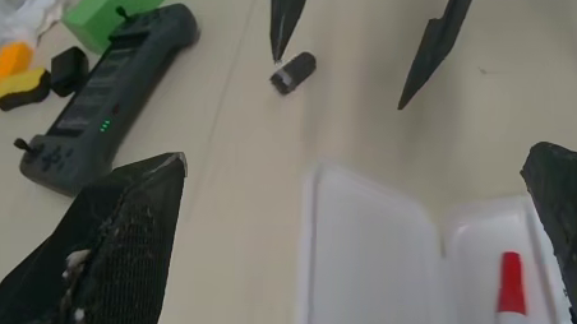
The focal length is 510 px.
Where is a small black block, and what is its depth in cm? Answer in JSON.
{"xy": [292, 74], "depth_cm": 40.9}
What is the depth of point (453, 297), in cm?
26.6
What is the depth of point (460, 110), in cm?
33.8
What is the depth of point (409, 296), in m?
0.254
